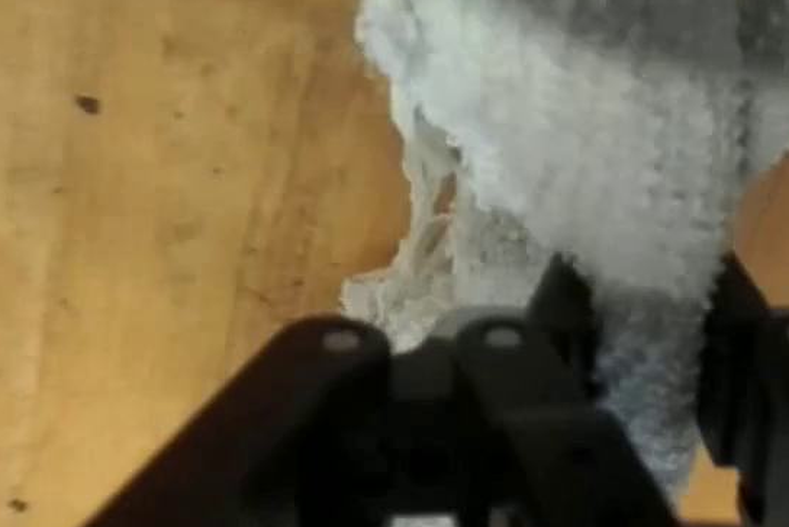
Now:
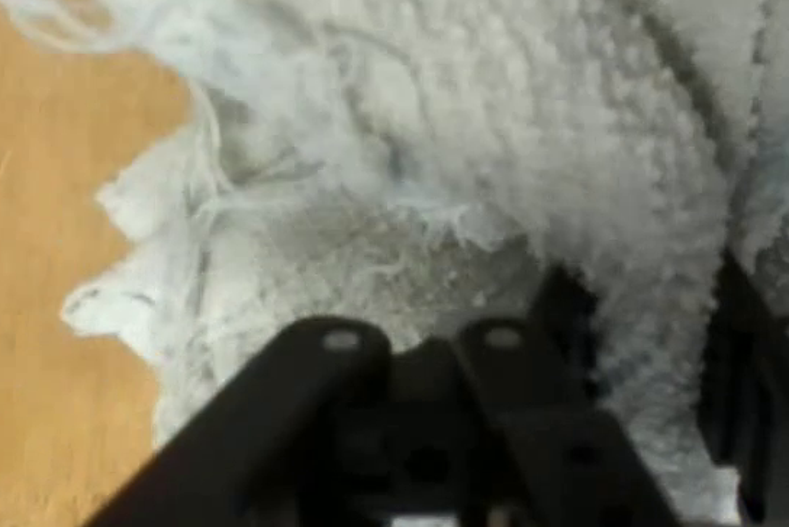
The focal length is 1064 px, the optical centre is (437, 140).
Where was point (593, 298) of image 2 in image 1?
moved
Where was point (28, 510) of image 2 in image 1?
[229, 46]
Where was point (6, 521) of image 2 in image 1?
[197, 58]
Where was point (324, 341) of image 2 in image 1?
on the gripper
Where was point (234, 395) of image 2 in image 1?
on the gripper
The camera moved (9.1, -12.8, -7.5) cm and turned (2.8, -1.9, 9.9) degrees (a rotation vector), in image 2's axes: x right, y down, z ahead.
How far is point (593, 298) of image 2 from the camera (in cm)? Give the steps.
Match in image 1: it moved, so can't triangulate
Depth by eye ≈ 14.6 cm
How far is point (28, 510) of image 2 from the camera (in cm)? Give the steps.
Match in image 1: (229, 46)
Lens distortion: small
Corrected for the turn = (229, 46) rotated by (-2.8, 1.9, -9.9) degrees = (257, 132)
Disparity in y = 132 - 510 = -378 px
Pixels from centre = 132 - 140 = -8 px
Depth = (focal length · move down - pixels from centre · move ahead) / disparity = (1064 · (-12.8) - (-8) · (-7.5)) / (-378) = (-13619.2 - 60) / (-378) = -13679.2 / (-378) = 36.2 cm
